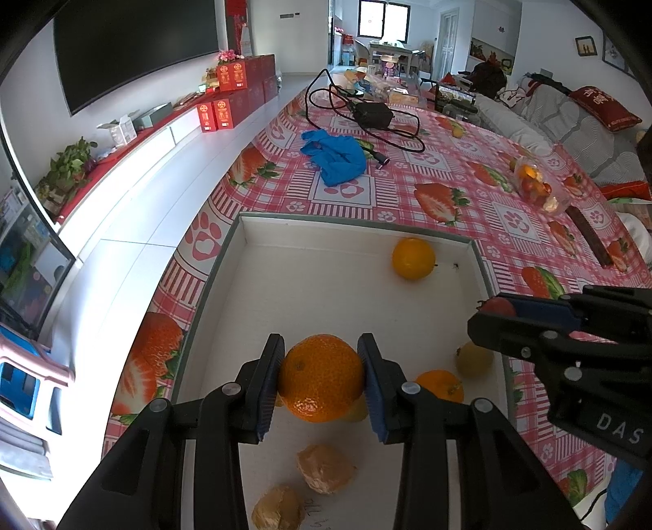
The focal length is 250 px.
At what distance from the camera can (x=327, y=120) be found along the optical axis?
42.6 cm

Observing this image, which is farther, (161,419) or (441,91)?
(441,91)

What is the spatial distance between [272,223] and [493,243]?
241 millimetres

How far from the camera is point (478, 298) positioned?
6.82 inches

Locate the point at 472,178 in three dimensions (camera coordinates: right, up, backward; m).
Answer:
(0.241, 0.157, -0.319)

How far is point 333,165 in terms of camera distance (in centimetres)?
29.2

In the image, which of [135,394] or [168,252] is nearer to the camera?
[135,394]

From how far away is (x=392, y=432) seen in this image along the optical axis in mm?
63

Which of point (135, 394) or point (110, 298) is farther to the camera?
point (110, 298)

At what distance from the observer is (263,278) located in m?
0.201

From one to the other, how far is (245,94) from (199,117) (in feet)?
1.568

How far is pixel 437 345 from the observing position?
16.8 cm

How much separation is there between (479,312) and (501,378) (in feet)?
0.226

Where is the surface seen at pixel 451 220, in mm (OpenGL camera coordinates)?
(153, 67, -257)

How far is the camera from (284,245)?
220 mm

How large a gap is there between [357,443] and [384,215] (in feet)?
0.708

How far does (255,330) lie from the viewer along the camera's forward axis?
174 mm
